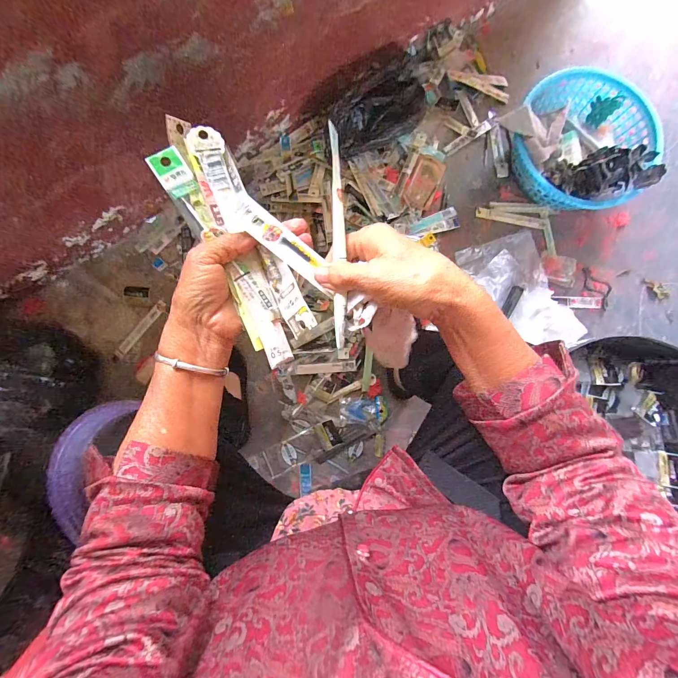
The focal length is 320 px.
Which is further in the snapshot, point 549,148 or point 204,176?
point 549,148

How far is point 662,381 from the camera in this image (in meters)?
0.658

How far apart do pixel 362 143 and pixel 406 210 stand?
7.60 inches

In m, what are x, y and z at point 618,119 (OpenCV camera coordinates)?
(0.659, -0.519, 0.752)

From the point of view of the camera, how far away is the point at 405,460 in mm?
381

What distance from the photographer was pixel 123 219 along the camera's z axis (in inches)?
29.37

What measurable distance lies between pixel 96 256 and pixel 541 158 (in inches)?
41.48

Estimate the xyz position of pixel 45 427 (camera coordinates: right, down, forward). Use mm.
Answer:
(-605, 183, 656)

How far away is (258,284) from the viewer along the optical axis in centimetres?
28.1

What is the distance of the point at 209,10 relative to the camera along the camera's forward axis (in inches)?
19.43

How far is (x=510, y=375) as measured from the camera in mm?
244

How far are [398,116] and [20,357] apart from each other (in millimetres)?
977

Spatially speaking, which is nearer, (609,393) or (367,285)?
(367,285)

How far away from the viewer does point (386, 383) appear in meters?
0.734

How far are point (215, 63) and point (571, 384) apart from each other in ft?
2.407

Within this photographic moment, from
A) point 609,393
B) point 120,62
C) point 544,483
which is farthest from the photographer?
point 609,393

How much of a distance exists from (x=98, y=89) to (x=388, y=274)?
0.630 m

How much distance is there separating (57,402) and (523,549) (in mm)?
855

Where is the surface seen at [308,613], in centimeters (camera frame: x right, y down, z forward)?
(-1.9, 16.8, 19.5)

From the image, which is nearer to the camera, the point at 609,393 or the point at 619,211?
the point at 609,393

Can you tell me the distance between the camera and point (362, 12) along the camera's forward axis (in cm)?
65.0

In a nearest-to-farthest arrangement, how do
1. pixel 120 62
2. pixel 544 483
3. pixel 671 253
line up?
pixel 544 483 → pixel 120 62 → pixel 671 253

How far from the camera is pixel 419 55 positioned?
80.9 cm
